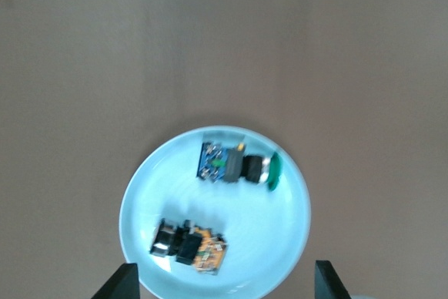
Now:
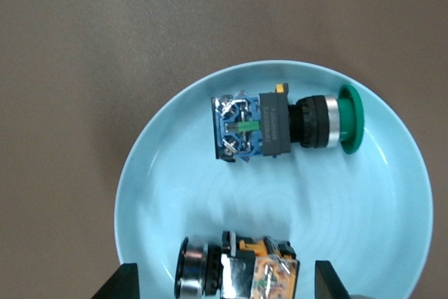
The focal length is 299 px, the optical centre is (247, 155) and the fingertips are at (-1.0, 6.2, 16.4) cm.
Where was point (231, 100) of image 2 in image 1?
[213, 146]
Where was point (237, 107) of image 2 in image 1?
[215, 151]
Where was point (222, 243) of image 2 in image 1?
[184, 226]
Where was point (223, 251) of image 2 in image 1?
[184, 230]
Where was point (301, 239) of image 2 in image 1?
[231, 233]
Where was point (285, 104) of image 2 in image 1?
[242, 156]
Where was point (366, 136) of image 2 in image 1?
[279, 183]
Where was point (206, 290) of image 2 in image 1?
[170, 251]
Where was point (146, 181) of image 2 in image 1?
[146, 179]
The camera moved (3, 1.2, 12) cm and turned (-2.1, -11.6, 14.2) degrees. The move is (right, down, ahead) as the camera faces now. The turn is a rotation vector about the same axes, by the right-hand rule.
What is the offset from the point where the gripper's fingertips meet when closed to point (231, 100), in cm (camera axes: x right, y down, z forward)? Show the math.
In image 1: (213, 146)
Lens distortion: small
With the camera's turn undone = (213, 146) rotated by (2.1, 11.6, -14.2) degrees = (271, 136)
Disparity in x = 271 - 231 = 40 px
Pixels from centre = 271 - 247 = 24 px
Depth = (focal length * move right - pixels from centre * move ahead) / disparity = (299 * 3 - 24 * 12) / 40 = (897 - 288) / 40 = 609 / 40 = 15.2 cm
Right of the camera = (x - centre x) * depth / focal length = (231 - 247) * 15.2 / 299 = -0.8 cm
Down from the camera = (y - centre y) * depth / focal length = (100 - 155) * 15.2 / 299 = -2.8 cm
From the fingertips = (right, down, depth) - fingertips = (-0.8, -2.8, 15.2) - (-1.0, 6.2, 16.4) = (0.2, -9.0, -1.2) cm
Between the fingers? no
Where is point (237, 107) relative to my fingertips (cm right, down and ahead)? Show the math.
In image 1: (215, 151)
Lens distortion: small
With the camera's turn undone = (215, 151) rotated by (2.1, 11.6, -14.2) degrees = (274, 141)
Disparity in x = 274 - 237 = 37 px
Pixels from centre = 274 - 247 = 27 px
Depth = (focal length * move right - pixels from centre * move ahead) / disparity = (299 * 3 - 27 * 12) / 37 = (897 - 324) / 37 = 573 / 37 = 15.5 cm
Right of the camera = (x - centre x) * depth / focal length = (237 - 247) * 15.5 / 299 = -0.5 cm
Down from the camera = (y - centre y) * depth / focal length = (107 - 155) * 15.5 / 299 = -2.5 cm
From the fingertips = (right, down, depth) - fingertips = (-0.5, -2.5, 15.5) - (-1.0, 6.2, 16.4) = (0.5, -8.7, -0.9) cm
Between the fingers? no
